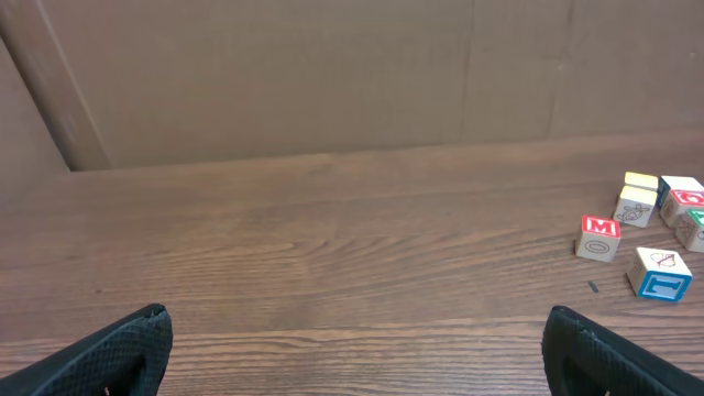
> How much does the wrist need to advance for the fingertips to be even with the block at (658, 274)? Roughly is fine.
0.16 m
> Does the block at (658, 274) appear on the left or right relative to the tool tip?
right
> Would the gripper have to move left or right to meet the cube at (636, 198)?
right
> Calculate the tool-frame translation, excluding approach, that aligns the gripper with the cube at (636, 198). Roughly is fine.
0.30 m to the right; 0.09 m down
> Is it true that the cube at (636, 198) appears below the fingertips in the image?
no
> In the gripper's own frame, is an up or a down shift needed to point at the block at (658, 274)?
down
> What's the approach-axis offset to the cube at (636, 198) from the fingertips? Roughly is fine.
0.27 m
